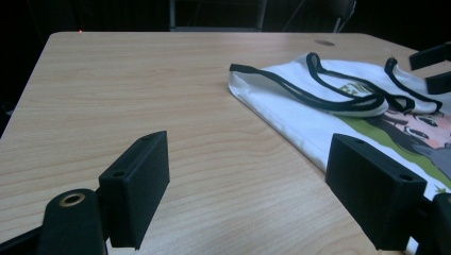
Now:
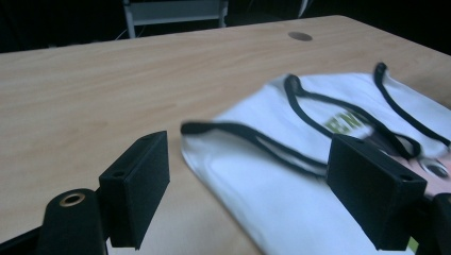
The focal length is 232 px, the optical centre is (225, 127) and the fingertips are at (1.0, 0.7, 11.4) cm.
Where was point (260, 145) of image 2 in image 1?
[285, 86]
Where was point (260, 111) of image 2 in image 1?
[286, 72]
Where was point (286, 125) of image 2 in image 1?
[306, 83]
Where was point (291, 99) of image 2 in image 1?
[312, 70]
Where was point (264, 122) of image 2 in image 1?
[289, 78]
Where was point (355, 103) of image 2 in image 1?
[364, 78]
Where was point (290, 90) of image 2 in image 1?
[312, 66]
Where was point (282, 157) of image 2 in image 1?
[301, 95]
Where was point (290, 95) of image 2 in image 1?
[311, 68]
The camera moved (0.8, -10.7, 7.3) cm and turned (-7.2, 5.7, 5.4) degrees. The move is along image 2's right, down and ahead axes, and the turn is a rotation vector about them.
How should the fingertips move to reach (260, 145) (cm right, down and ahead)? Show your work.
Same point in image 1: (285, 86)
Lens distortion: small
With the camera's turn undone = (285, 86) rotated by (7.2, -5.7, -5.4) degrees = (257, 52)
Shift in y = 52 − 145 = -93 px
Pixels from centre = 52 − 127 = -75 px
Depth = (focal length × move down − pixels from centre × move ahead) / shift = (232 × (-10.7) − (-75) × 7.3) / (-93) = (-2482.4 − (-547.5)) / (-93) = -1934.9 / (-93) = 20.8 cm
Right of the camera = (x − centre x) × depth / focal length = (260 − 225) × 20.8 / 232 = 3.1 cm
Down from the camera = (y − centre y) × depth / focal length = (145 − 127) × 20.8 / 232 = 1.6 cm
Offset = (right, down, depth) − fingertips = (3.1, 1.6, 20.8) − (1.0, 0.7, 11.4) = (2.1, 0.9, 9.4) cm
Is that point where the fingertips would close? no
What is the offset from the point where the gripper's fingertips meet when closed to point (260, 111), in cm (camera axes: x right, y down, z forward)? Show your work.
Same point in image 1: (286, 72)
Lens distortion: small
With the camera's turn undone = (286, 72) rotated by (7.2, -5.7, -5.4) degrees = (257, 37)
Shift in y = 37 − 111 = -74 px
Pixels from centre = 37 − 127 = -90 px
Depth = (focal length × move down − pixels from centre × move ahead) / shift = (232 × (-10.7) − (-90) × 7.3) / (-74) = (-2482.4 − (-657)) / (-74) = -1825.4 / (-74) = 24.7 cm
Right of the camera = (x − centre x) × depth / focal length = (260 − 225) × 24.7 / 232 = 3.7 cm
Down from the camera = (y − centre y) × depth / focal length = (111 − 127) × 24.7 / 232 = -1.7 cm
Offset = (right, down, depth) − fingertips = (3.7, -1.7, 24.7) − (1.0, 0.7, 11.4) = (2.7, -2.4, 13.3) cm
Is that point where the fingertips would close? no
